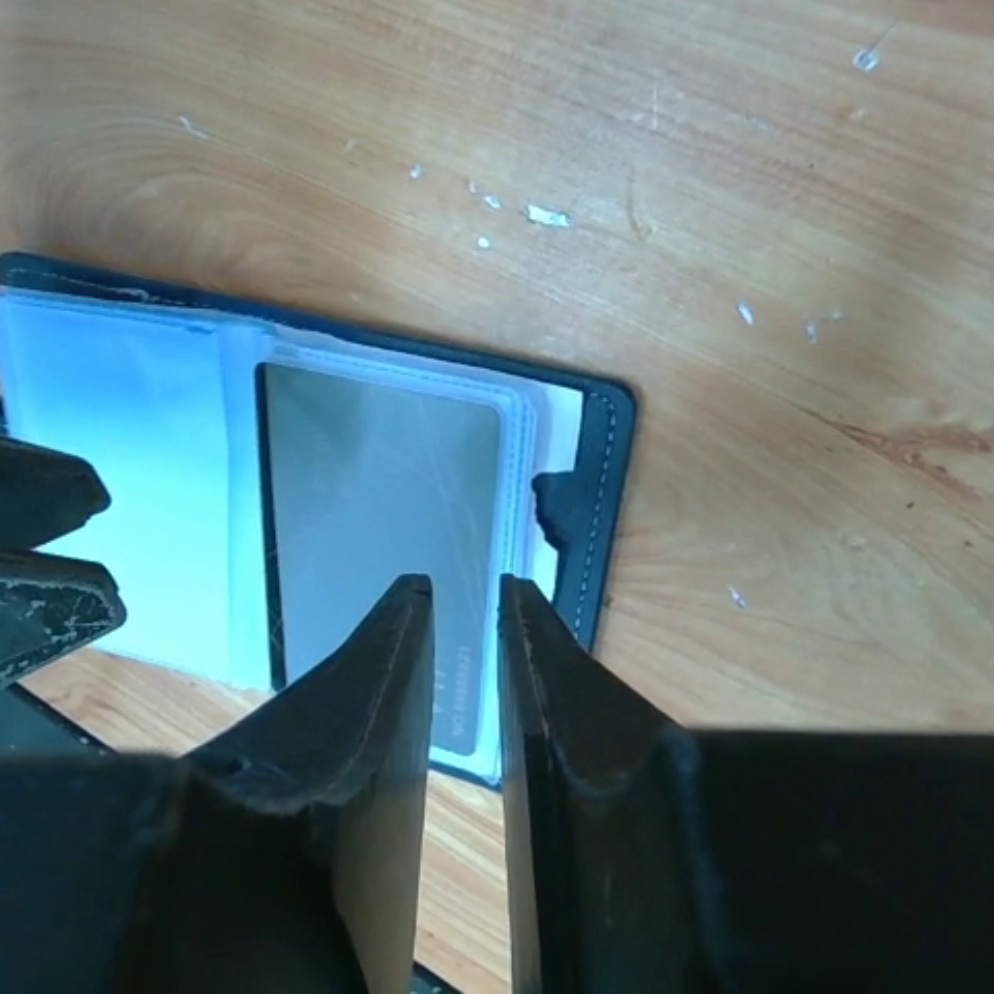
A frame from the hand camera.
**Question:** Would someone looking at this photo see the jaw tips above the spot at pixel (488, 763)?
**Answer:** Yes

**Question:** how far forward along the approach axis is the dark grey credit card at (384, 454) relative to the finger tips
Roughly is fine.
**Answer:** Roughly 0.04 metres

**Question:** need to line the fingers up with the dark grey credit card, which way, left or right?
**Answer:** Left

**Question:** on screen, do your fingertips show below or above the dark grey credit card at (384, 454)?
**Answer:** Below

